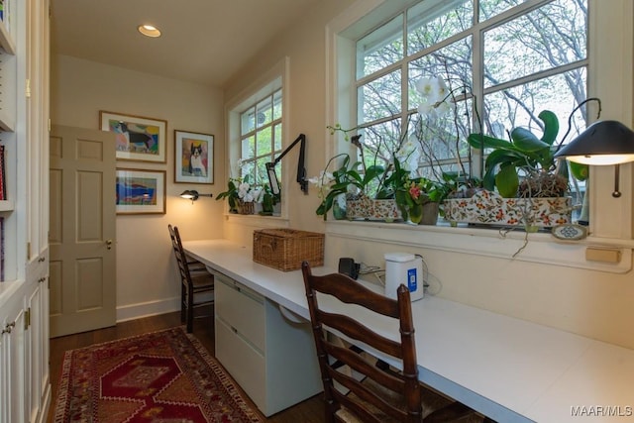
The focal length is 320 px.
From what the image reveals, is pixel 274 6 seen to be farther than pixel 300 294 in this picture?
Yes

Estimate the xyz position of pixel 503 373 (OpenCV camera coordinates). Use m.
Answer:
(0.50, 0.43, 0.85)

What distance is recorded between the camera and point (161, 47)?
290cm

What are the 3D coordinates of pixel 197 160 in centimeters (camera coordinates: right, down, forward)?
(-140, -59, 375)

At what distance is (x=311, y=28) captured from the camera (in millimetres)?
2400

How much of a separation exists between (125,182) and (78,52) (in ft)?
4.13

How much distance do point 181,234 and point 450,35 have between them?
10.5 feet

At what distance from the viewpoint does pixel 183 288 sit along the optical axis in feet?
11.1

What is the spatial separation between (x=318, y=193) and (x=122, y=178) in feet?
7.49

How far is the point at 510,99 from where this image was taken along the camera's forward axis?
1.47m

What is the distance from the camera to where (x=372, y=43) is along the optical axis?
2.20 meters

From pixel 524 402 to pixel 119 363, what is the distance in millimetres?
2699

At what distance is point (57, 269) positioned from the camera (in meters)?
2.93

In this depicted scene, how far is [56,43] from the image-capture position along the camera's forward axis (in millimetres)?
2830

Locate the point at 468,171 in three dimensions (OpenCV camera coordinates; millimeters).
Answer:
(744, -195, 1577)

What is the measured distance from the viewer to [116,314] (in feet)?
10.7

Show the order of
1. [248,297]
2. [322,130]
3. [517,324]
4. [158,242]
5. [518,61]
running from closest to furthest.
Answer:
[517,324]
[518,61]
[248,297]
[322,130]
[158,242]

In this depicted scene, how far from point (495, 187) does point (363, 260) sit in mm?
861

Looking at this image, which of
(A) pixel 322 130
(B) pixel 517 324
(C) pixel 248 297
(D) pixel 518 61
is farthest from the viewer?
(A) pixel 322 130

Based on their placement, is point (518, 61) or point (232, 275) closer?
point (518, 61)

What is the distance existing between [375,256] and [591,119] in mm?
1130

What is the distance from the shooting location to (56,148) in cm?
290

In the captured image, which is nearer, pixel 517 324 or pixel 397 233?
pixel 517 324
